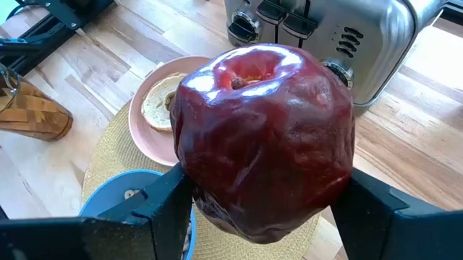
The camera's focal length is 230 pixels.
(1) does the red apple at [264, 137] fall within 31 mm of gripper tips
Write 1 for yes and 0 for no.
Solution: 0
